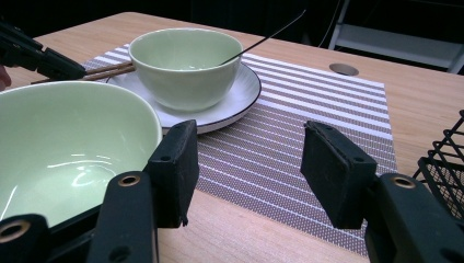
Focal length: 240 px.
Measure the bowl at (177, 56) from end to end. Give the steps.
Physical span ~ 9.8 cm
Endpoints: (136, 70), (236, 70)
Span in the image = 236 - 136 = 100 px
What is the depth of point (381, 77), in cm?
39.2
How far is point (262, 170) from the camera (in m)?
0.222
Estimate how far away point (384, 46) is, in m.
1.558
